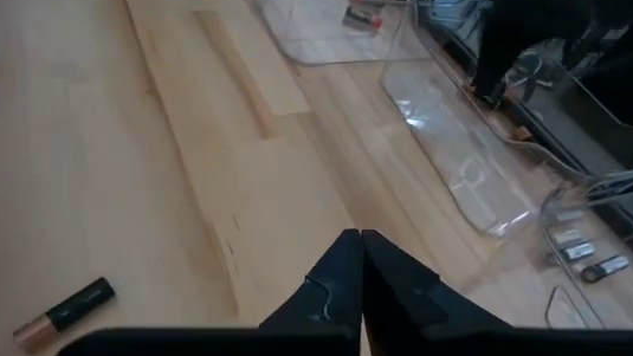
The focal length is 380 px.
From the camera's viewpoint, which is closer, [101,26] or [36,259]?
[36,259]

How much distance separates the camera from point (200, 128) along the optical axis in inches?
13.04

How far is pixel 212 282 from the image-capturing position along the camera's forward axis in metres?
0.254

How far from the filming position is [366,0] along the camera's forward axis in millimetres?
555

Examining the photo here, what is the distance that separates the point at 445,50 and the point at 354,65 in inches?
6.42

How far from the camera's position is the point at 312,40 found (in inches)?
18.08

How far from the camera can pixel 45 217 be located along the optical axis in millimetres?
250

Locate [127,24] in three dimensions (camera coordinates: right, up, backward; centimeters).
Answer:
(-19.2, 15.6, -38.9)

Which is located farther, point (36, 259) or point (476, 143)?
point (476, 143)

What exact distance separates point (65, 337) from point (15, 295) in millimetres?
40

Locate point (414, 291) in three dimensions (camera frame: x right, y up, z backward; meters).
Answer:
(0.017, -0.020, -0.068)

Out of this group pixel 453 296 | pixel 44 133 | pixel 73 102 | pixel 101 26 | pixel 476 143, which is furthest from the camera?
pixel 476 143

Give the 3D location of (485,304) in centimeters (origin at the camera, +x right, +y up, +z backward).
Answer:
(13.4, -10.0, -30.1)

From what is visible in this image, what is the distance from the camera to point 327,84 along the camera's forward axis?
0.416 m

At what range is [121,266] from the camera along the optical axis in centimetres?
24.4

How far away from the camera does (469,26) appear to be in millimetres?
546

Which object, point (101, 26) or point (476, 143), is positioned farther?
point (476, 143)

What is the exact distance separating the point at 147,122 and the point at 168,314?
162 mm

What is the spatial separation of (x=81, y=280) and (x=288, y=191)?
0.155 meters

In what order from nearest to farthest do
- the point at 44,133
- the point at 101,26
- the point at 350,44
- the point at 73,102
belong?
the point at 44,133 → the point at 73,102 → the point at 101,26 → the point at 350,44

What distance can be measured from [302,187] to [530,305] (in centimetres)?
21.1

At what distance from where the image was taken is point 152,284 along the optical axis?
24.3 cm

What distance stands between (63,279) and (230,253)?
0.100 metres
